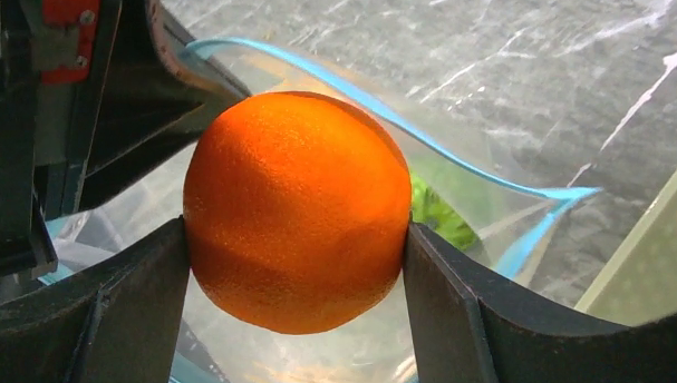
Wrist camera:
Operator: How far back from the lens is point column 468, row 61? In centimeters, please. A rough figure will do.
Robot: 41 centimeters
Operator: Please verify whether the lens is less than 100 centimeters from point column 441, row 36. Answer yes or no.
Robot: yes
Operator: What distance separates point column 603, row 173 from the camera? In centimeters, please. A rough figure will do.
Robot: 36 centimeters
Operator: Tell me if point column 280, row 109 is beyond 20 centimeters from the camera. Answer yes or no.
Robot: no
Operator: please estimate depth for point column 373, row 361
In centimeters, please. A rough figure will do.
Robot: 37 centimeters
